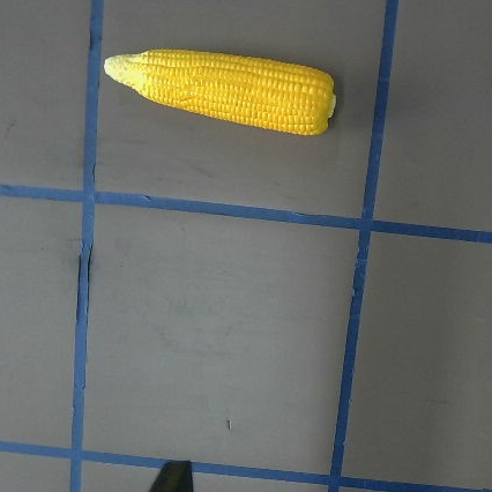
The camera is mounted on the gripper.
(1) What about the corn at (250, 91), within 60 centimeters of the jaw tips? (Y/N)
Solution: Y
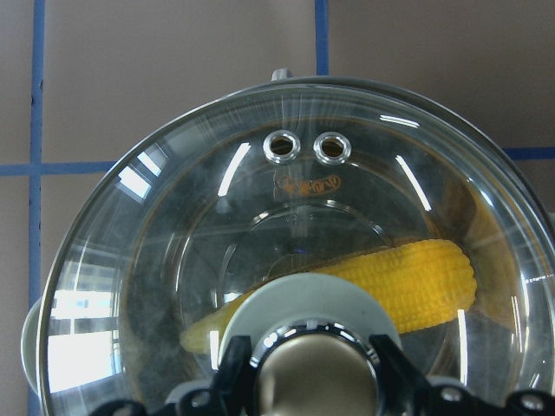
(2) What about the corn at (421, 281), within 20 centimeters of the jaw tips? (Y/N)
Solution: Y
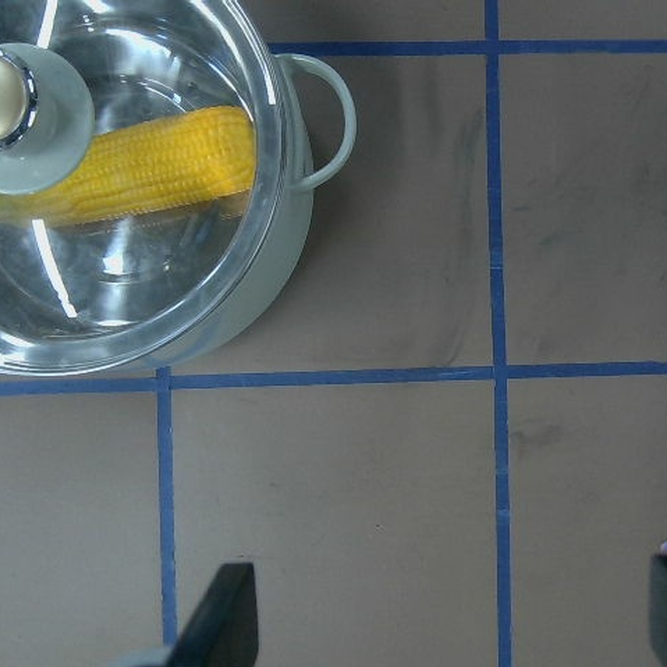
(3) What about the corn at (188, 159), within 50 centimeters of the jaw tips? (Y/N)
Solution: Y
